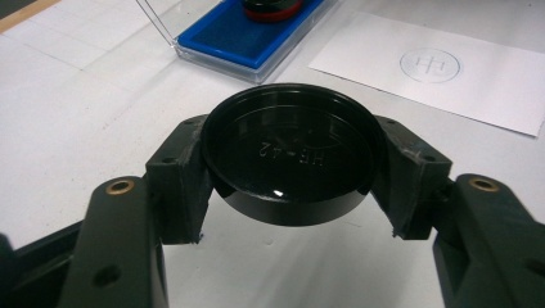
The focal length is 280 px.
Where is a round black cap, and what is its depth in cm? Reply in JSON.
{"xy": [291, 161], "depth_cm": 10.2}
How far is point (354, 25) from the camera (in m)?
0.240
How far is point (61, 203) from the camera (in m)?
0.167
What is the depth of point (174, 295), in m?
0.130
